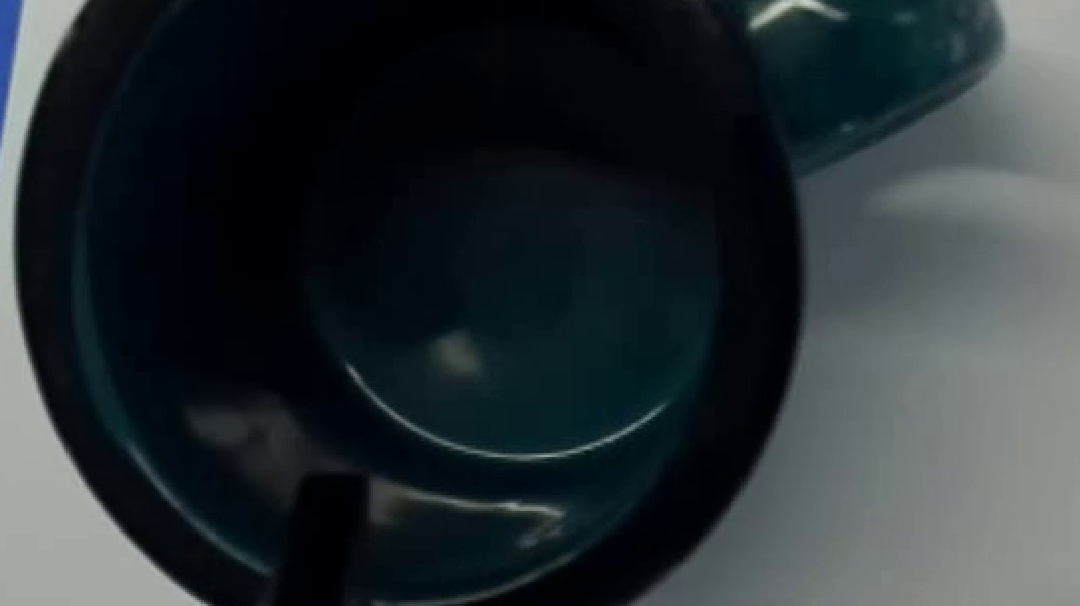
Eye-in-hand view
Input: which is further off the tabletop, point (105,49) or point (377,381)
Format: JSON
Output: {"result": "point (105,49)"}
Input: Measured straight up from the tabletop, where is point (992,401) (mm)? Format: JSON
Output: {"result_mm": 0}
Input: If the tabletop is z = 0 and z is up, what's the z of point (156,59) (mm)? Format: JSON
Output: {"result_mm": 80}
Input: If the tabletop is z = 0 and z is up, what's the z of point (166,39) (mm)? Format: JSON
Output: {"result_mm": 81}
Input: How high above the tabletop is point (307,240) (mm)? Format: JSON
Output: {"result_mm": 24}
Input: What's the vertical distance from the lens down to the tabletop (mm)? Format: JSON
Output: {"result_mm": 265}
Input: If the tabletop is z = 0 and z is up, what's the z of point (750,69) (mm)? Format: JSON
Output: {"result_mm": 89}
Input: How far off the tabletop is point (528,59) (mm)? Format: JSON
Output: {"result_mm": 17}
